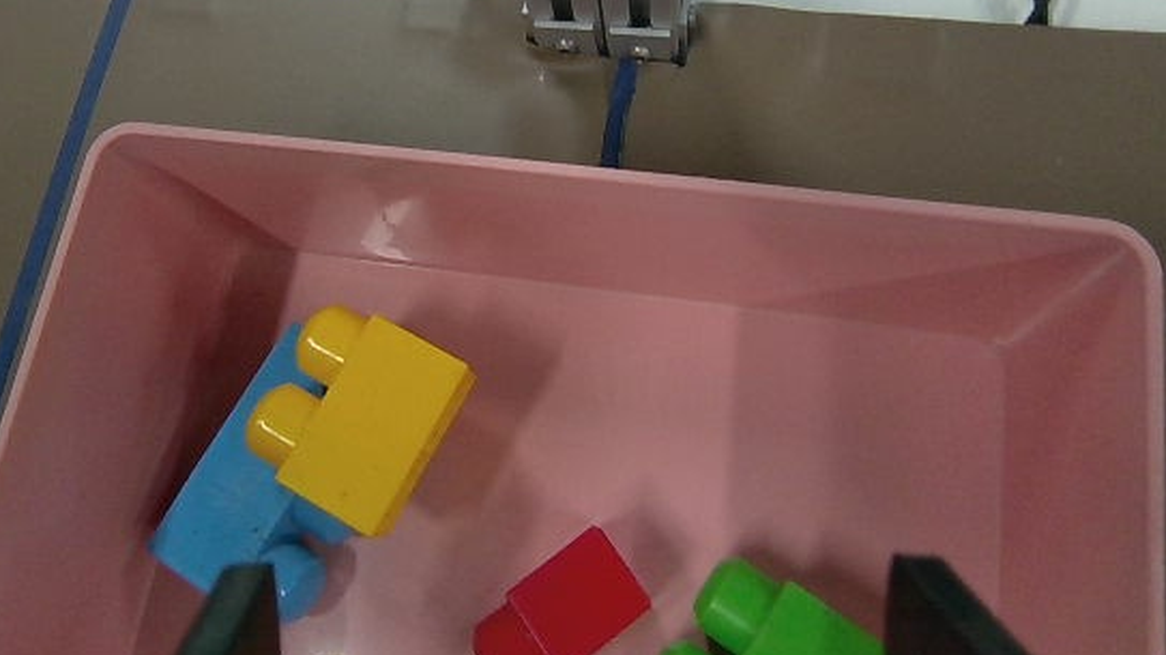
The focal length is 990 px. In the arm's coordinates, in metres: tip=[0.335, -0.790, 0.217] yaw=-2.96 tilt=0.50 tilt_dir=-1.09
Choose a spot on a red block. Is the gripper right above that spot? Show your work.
Red block: at (580, 598)
Going straight down, the gripper lands at: (632, 599)
Gap right in the image ≈ -0.016 m
Gap up in the image ≈ 0.000 m
Image right, in the arm's axes = (cos(yaw), sin(yaw)) = (cos(-2.96), sin(-2.96)) = (-0.984, -0.181)
Image up, in the arm's axes = (-sin(yaw), cos(yaw)) = (0.181, -0.984)
Move = gap right * image right + gap up * image up = -0.016 * (-0.984, -0.181) + 0.000 * (0.181, -0.984) = (0.016, 0.003) m
Goal = tip + move = (0.335, -0.790) + (0.016, 0.003) = (0.351, -0.787) m
Distance to move = sqrt(0.016^2 + 0.003^2) = 0.016 m
Lined up (within 0.02 m)? 0.016 < 0.02, so yes
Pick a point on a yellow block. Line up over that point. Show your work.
Yellow block: at (353, 452)
Going straight down, the gripper lands at: (632, 599)
Gap right in the image ≈ -0.085 m
Gap up in the image ≈ 0.045 m
Image right, in the arm's axes = (cos(yaw), sin(yaw)) = (cos(-2.96), sin(-2.96)) = (-0.984, -0.181)
Image up, in the arm's axes = (-sin(yaw), cos(yaw)) = (0.181, -0.984)
Move = gap right * image right + gap up * image up = -0.085 * (-0.984, -0.181) + 0.045 * (0.181, -0.984) = (0.092, -0.029) m
Goal = tip + move = (0.335, -0.790) + (0.092, -0.029) = (0.427, -0.819) m
Distance to move = sqrt(0.092^2 + (-0.029)^2) = 0.096 m
Lined up already (within 0.02 m)? 0.096 >= 0.02, so no
